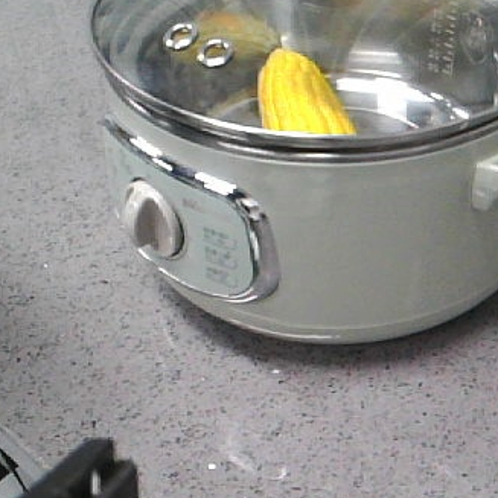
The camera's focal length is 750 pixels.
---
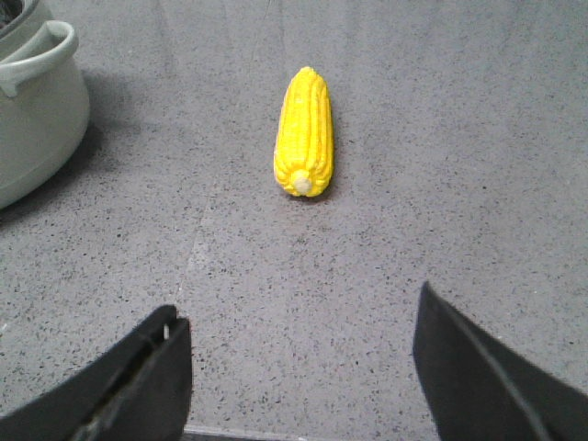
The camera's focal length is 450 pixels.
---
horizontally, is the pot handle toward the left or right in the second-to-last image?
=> right
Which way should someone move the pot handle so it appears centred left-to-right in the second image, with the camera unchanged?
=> right
